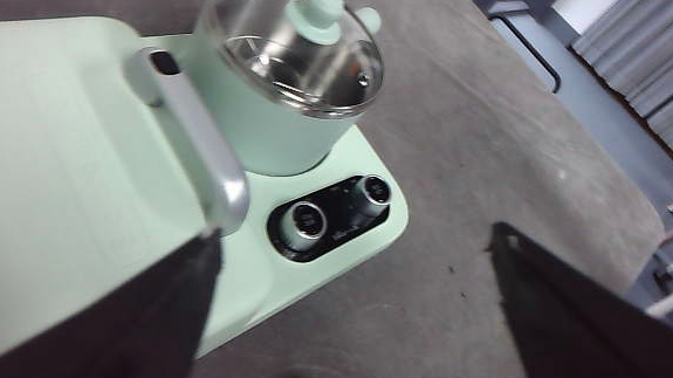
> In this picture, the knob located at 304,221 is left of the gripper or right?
left
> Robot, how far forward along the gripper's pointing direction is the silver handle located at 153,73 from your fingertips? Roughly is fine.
23 centimeters
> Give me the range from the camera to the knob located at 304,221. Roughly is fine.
40 centimeters
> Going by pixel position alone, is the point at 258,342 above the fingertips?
no
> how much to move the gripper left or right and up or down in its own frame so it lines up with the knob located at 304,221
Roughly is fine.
4 centimeters to the left, 15 centimeters down
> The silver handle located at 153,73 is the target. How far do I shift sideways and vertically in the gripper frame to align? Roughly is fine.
13 centimeters to the left, 3 centimeters down
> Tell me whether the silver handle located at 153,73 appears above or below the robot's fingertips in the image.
above
